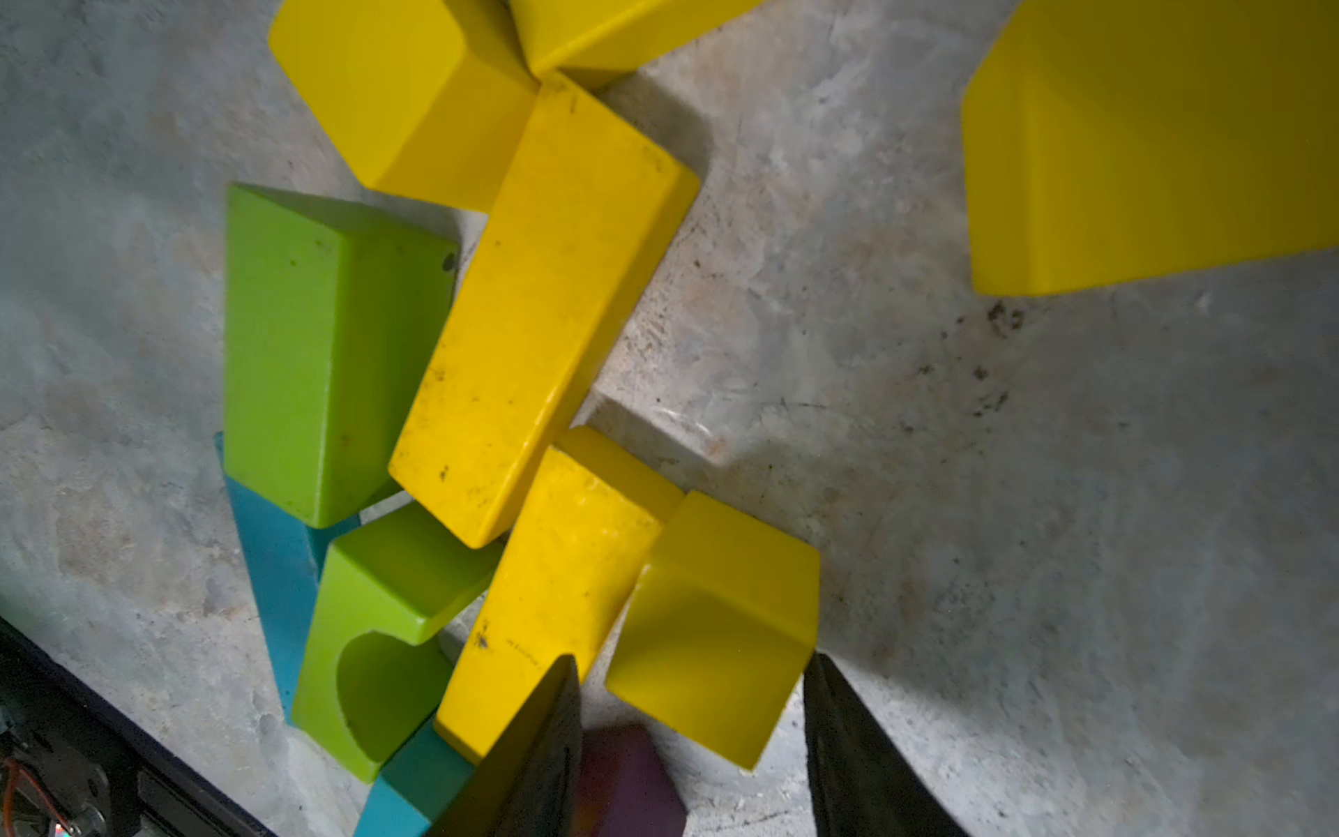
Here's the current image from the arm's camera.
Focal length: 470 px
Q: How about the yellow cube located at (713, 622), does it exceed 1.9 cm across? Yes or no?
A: yes
